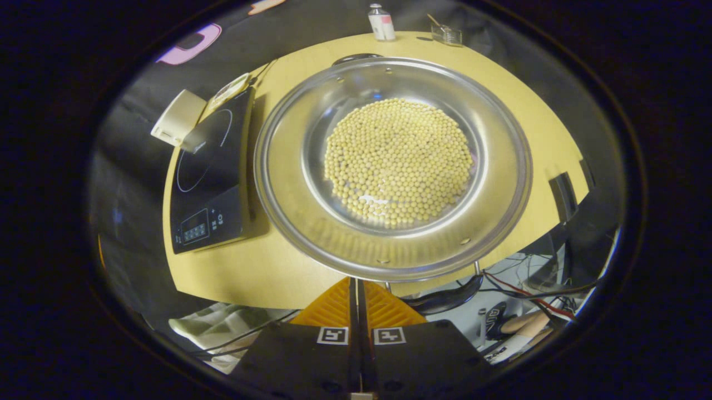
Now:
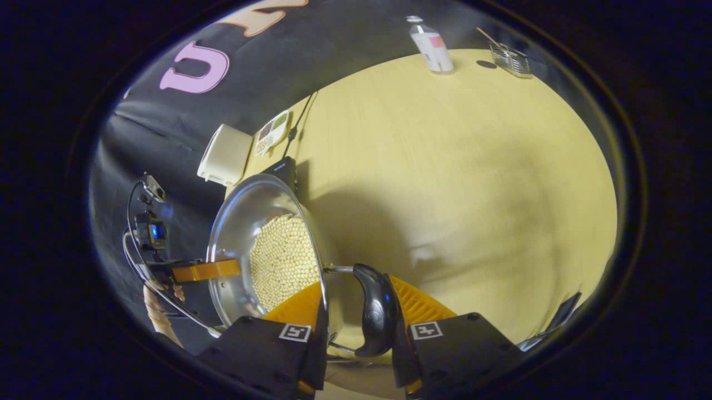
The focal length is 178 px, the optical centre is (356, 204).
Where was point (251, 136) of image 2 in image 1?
[206, 100]
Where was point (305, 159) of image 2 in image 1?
[262, 93]
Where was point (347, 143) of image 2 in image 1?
[303, 79]
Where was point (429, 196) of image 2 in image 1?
hidden
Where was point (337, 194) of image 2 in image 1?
hidden
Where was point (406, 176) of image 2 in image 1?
hidden
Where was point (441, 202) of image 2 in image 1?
hidden
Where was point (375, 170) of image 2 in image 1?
hidden
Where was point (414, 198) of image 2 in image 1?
hidden
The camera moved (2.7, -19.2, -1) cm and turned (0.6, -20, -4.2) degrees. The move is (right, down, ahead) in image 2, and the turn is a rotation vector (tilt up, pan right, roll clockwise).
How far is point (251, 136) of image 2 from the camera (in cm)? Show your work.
In image 1: (206, 100)
Lens distortion: too large to triangulate
Depth by eye ≈ 58.8 cm
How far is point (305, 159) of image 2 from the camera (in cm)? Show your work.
In image 1: (262, 93)
Lens distortion: too large to triangulate
Depth by eye ≈ 38.4 cm
